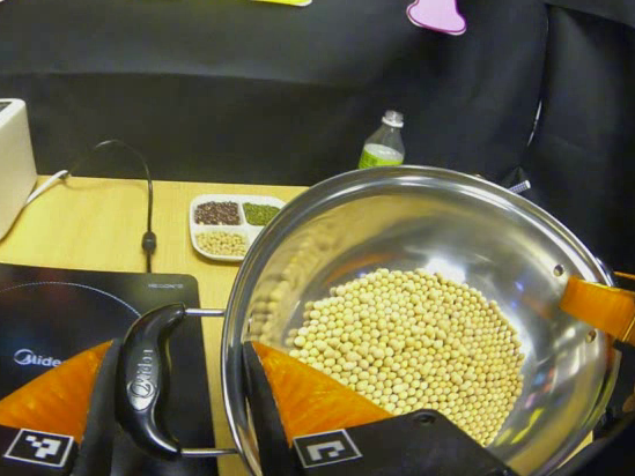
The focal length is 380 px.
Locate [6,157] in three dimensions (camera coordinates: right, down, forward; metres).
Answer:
(-0.375, -0.104, 0.324)

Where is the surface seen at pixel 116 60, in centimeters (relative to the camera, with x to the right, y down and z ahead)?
(-32.3, -34.1, 48.6)

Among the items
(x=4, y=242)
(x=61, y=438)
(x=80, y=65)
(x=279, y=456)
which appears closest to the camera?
(x=61, y=438)

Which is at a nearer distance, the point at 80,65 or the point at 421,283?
the point at 421,283

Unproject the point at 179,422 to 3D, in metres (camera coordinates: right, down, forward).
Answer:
(-0.085, 0.156, 0.226)

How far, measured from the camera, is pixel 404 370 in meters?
0.216

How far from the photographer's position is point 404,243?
26.9cm

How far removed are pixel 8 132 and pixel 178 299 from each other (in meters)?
0.327

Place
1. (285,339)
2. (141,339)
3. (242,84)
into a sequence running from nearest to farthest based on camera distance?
(141,339) → (285,339) → (242,84)

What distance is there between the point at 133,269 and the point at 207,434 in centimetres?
23.6

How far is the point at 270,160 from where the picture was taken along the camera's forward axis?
721mm

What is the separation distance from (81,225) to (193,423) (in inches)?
13.15

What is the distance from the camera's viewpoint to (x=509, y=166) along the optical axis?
0.854 metres

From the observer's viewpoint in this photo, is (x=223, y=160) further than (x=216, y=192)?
Yes

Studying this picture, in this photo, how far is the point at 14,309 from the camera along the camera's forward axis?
232 mm

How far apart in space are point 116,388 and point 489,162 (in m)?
0.933

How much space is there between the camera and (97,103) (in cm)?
51.6

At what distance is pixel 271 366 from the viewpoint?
0.126 metres

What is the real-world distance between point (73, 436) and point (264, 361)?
73 mm

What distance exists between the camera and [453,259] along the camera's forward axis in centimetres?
28.1

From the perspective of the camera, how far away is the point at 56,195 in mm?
443

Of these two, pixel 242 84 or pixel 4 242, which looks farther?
pixel 242 84

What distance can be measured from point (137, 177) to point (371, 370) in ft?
1.955
